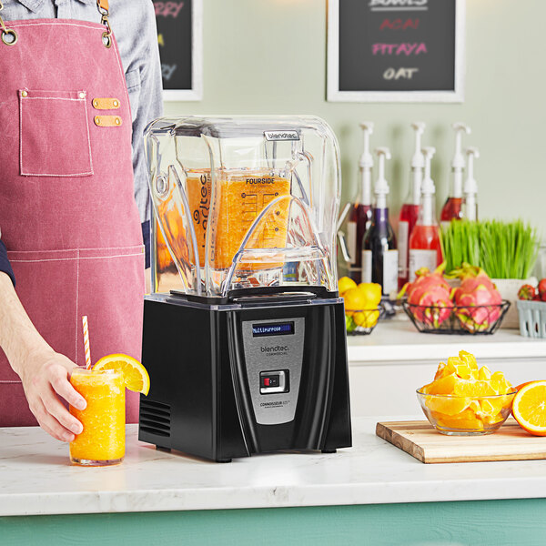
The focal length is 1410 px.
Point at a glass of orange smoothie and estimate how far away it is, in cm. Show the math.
Position in the image: (99, 418)
Edge pixels: (98, 465), (100, 370)
Apparent span = sqrt((100 - 98)^2 + (465 - 370)^2) = 95 px
Actual span: about 12.0 cm
Depth = focal length * actual span / apparent span = 1410 * 12.0 / 95 = 178.1 cm
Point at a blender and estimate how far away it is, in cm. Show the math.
Position in the image: (243, 288)
Edge pixels: (240, 118), (248, 454)
Apparent span = sqrt((248 - 240)^2 + (454 - 118)^2) = 336 px
Actual span: about 44.6 cm
Depth = focal length * actual span / apparent span = 1410 * 44.6 / 336 = 187.2 cm
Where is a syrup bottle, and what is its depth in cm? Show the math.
Position in the image: (410, 205)
Edge pixels: (399, 287), (421, 121)
Apparent span = sqrt((421 - 399)^2 + (287 - 121)^2) = 167 px
Actual span: about 39.2 cm
Depth = focal length * actual span / apparent span = 1410 * 39.2 / 167 = 331.0 cm
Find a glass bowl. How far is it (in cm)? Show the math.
Position in the image: (466, 412)
Edge pixels: (423, 411), (509, 412)
Apparent span = sqrt((509 - 423)^2 + (412 - 411)^2) = 86 px
Actual span: about 11.2 cm
Depth = focal length * actual span / apparent span = 1410 * 11.2 / 86 = 183.6 cm
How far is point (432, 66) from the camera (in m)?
3.34
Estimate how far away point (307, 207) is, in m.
1.95
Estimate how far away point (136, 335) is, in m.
2.42
